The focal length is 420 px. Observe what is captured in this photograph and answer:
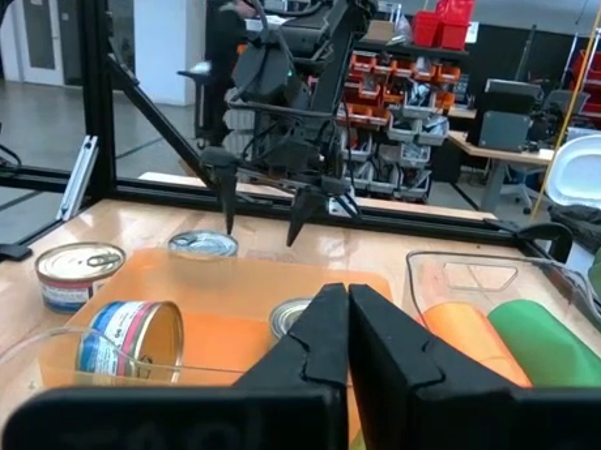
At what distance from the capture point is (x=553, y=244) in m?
0.72

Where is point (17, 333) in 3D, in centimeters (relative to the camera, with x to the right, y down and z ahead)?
(-25.5, 9.8, 37.6)

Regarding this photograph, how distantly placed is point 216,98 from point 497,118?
1.98 m

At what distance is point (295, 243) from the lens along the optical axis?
0.66 metres

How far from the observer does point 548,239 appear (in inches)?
28.07

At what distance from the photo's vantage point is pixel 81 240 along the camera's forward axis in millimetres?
551

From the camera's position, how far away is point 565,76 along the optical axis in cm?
356.9

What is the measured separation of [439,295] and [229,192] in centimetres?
29.6

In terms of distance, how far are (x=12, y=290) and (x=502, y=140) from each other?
2.16 metres

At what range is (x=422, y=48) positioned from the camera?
77.39 inches

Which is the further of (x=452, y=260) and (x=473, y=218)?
(x=473, y=218)

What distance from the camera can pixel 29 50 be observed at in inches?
144.14

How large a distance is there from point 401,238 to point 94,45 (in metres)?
0.56

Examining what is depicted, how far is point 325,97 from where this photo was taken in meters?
0.51

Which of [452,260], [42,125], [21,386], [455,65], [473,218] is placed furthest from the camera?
[42,125]

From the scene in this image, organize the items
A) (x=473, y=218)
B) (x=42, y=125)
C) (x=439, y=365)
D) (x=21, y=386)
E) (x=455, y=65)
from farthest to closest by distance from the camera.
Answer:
(x=42, y=125)
(x=455, y=65)
(x=473, y=218)
(x=21, y=386)
(x=439, y=365)

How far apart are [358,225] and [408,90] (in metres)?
1.49

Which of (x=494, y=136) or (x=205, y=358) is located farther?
(x=494, y=136)

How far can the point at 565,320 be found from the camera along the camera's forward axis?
49.7cm

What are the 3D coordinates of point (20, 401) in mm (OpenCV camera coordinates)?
(-210, 132, 312)

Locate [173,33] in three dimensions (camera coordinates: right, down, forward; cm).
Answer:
(-109.4, -165.0, 361.4)

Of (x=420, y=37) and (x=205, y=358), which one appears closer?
(x=205, y=358)

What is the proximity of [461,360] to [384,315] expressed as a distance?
0.067ft
